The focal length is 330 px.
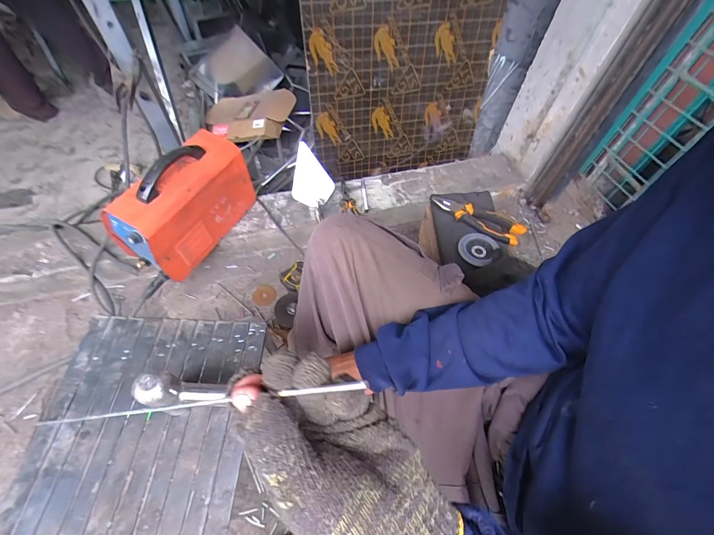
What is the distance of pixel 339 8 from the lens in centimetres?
76.4

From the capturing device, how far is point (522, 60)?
3.387 ft

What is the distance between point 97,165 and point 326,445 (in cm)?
183.7

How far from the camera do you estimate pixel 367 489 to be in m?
0.18

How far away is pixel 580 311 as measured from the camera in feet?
1.07

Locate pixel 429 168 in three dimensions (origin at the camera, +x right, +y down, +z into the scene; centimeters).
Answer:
(23.4, -31.9, 107.2)

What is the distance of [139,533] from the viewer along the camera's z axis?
1.171ft

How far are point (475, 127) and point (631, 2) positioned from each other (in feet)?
1.59

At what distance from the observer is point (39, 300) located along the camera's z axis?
2.918 ft

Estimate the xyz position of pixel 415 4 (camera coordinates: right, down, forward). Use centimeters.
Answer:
(14.1, -62.8, 79.8)

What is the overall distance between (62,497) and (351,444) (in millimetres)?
395

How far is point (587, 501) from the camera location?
258 mm

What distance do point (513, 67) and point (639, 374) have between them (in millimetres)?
1094

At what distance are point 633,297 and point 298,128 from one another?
4.653 feet

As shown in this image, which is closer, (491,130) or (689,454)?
(689,454)

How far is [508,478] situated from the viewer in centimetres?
34.5

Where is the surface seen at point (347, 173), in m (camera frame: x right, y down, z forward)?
(-0.032, -0.316, 1.117)

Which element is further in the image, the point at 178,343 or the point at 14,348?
the point at 14,348

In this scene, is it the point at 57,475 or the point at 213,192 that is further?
the point at 213,192

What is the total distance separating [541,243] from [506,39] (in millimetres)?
604

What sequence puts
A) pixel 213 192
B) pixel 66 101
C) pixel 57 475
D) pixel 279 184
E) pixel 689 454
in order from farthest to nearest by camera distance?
pixel 66 101, pixel 279 184, pixel 213 192, pixel 57 475, pixel 689 454

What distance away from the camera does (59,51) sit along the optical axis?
1645 millimetres

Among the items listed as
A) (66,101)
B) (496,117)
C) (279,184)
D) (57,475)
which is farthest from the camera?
(66,101)
